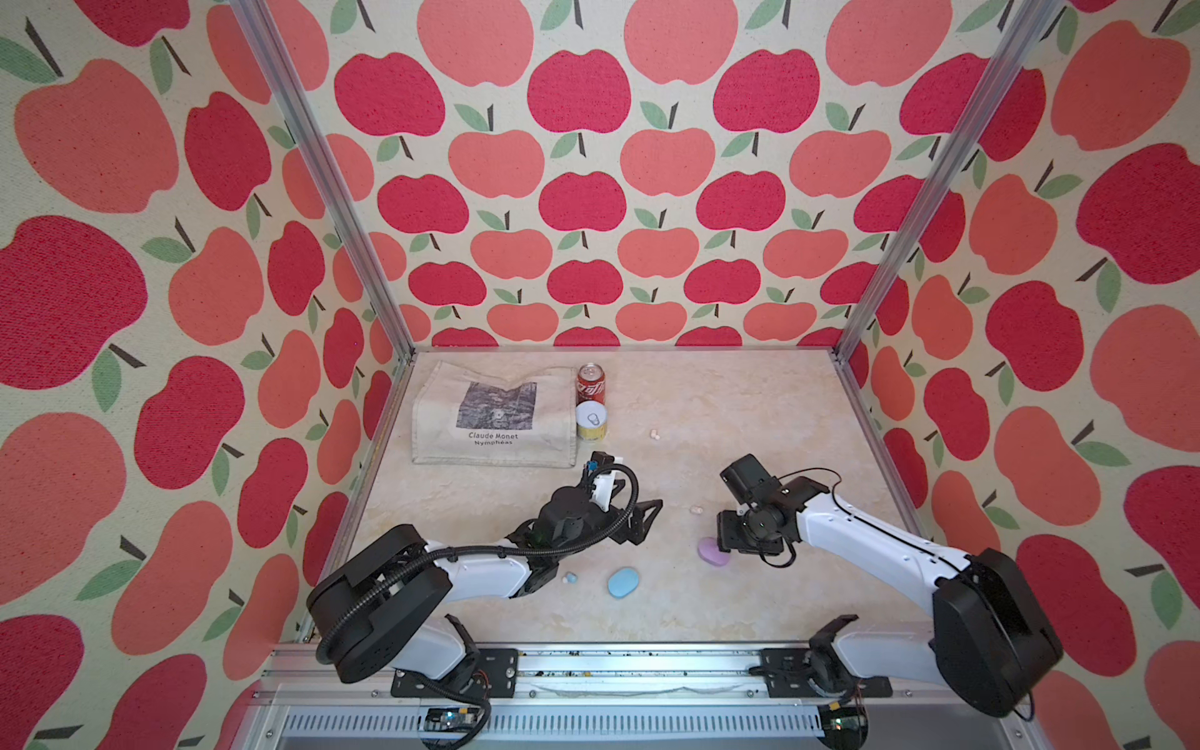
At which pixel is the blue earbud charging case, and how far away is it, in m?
(624, 581), 0.836 m
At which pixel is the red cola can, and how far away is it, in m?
(592, 377), 1.043 m
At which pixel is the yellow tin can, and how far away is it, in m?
(590, 416), 1.024 m
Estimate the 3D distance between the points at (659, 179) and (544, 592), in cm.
84.6
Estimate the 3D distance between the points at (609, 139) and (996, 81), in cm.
65.8
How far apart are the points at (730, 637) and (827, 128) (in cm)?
95.1
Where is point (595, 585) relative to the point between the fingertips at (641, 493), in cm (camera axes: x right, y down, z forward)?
-8.4, 17.4, 1.8
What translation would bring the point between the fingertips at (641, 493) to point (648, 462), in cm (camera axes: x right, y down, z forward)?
3.3, -2.6, 19.3
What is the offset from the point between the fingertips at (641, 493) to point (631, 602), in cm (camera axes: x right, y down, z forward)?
-1.8, 19.7, -0.3
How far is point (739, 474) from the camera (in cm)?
71.3
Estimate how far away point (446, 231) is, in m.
1.033
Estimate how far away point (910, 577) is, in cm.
47.4
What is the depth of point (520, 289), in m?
1.143
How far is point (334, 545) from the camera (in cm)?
95.5
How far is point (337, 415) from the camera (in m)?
0.950
